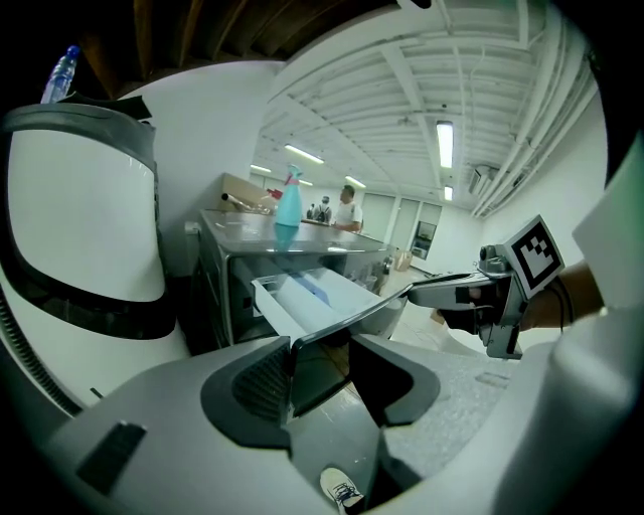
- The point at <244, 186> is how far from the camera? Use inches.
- Approx. 51.5 inches
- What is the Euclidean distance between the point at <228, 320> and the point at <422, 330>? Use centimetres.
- Approx. 239.3 centimetres
